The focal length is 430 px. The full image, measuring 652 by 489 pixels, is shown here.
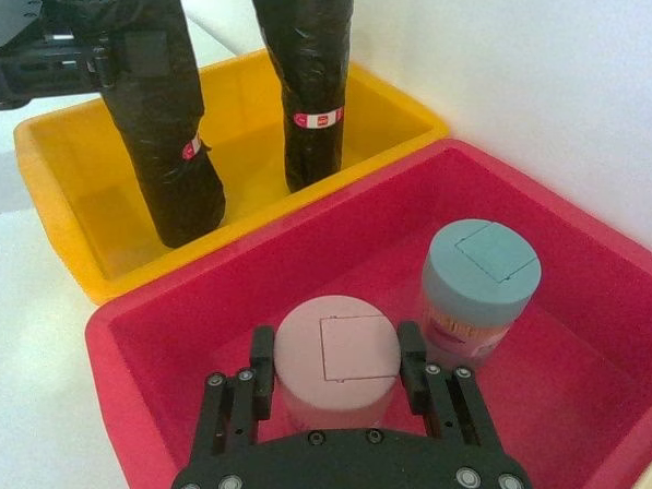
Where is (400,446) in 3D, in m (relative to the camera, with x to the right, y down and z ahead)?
(0.018, 0.048, 0.102)

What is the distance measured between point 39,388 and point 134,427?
0.432 feet

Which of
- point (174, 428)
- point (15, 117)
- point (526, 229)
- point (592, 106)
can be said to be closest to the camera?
point (174, 428)

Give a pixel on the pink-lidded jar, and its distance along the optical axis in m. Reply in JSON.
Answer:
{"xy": [331, 348], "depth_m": 0.159}

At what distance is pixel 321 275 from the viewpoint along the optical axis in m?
0.271

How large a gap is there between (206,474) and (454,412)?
7.4cm

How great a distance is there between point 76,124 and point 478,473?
0.322 m

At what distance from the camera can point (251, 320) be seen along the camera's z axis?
0.253 meters

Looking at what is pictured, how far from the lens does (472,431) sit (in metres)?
0.122

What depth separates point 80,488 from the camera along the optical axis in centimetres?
20.9

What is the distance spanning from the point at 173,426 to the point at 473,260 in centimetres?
15.7

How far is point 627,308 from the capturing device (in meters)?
0.224

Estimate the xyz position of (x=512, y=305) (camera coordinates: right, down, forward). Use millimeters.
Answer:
(78, 25, 180)

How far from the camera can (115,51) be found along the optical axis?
184 mm

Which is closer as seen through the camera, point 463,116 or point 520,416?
point 520,416

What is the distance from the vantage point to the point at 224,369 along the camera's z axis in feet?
0.801

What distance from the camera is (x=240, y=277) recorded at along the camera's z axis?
8.74 inches

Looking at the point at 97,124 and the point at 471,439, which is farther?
the point at 97,124
